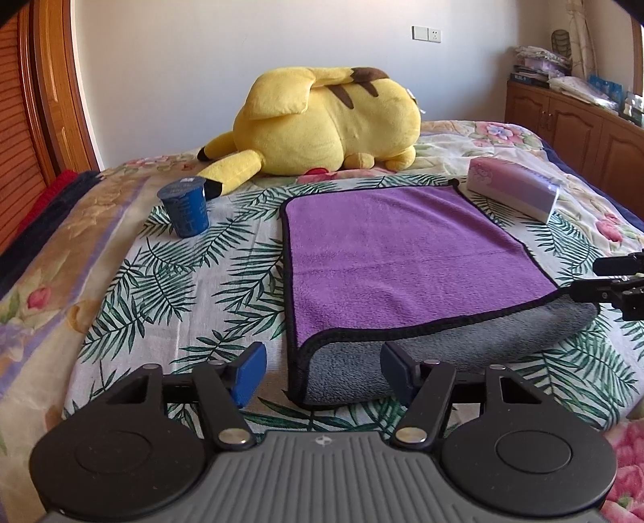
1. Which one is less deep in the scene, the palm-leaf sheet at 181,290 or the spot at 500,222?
the palm-leaf sheet at 181,290
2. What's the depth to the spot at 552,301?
9.0in
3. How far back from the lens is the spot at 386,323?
9.3in
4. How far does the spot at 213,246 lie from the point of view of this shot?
13.5in
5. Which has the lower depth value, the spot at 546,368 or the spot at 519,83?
the spot at 546,368
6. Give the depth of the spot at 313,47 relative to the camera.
45.6in
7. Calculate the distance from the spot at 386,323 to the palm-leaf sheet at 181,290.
8.0in
